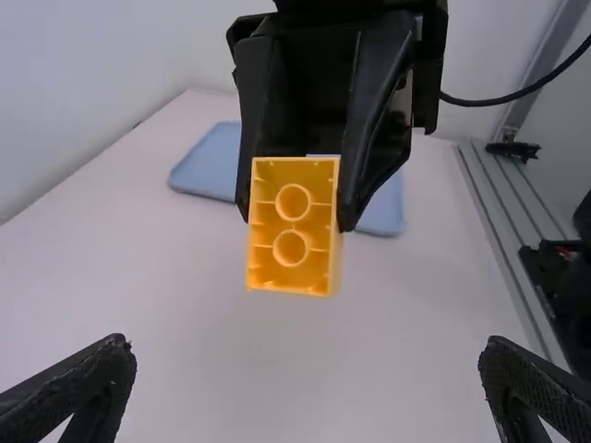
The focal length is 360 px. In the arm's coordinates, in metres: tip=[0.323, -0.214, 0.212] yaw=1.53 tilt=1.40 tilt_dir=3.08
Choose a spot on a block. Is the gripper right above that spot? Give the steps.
Block: pixel (294, 235)
Where the gripper would land: below the picture
Offset right in the picture ≈ -0.005 m
Offset up in the picture ≈ 0.042 m
Picture right, in the arm's axes = (cos(yaw), sin(yaw)) = (cos(1.53), sin(1.53)) = (0.041, 0.999)
Picture up, in the arm's axes = (-sin(yaw), cos(yaw)) = (-0.999, 0.041)
Move = offset right * picture right + offset up * picture up = -0.005 * (0.041, 0.999) + 0.042 * (-0.999, 0.041) = (-0.042, -0.003) m
New position = tip + move = (0.323, -0.214) + (-0.042, -0.003) = (0.281, -0.217) m
Distance to move = sqrt((-0.042)^2 + (-0.003)^2) = 0.042 m
Lined up (within 0.02 m)? 0.042 >= 0.02, so no
